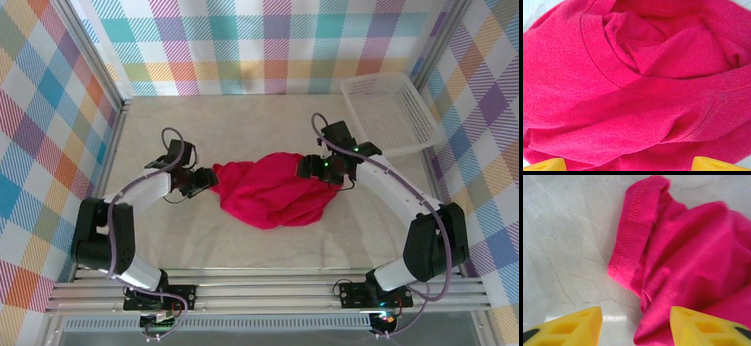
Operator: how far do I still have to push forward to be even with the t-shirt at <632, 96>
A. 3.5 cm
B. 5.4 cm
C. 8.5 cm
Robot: C
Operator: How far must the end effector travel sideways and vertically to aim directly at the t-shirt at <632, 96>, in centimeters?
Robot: 0.5 cm right, 0.2 cm up
